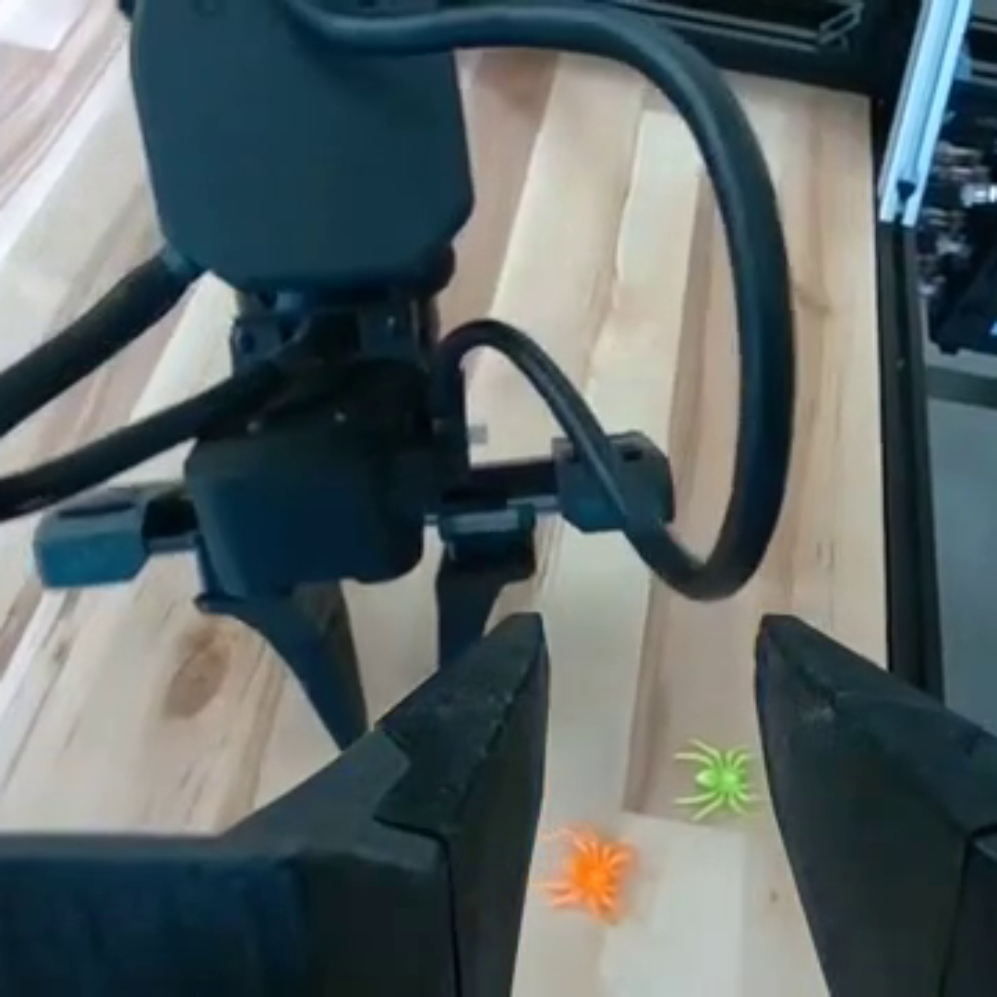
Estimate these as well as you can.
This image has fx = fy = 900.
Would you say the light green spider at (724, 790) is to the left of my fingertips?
Nope

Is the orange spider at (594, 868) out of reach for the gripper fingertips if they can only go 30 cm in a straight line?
Nope

